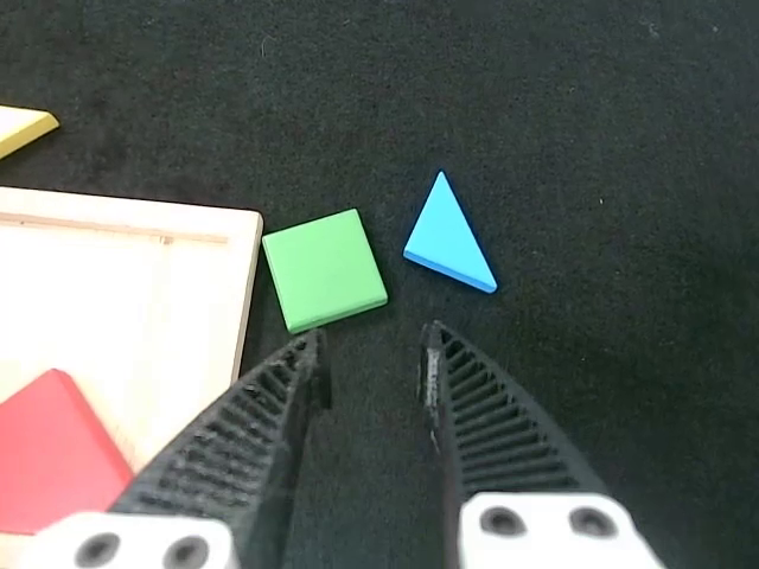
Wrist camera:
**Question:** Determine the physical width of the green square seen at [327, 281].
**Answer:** 1.4 inches.

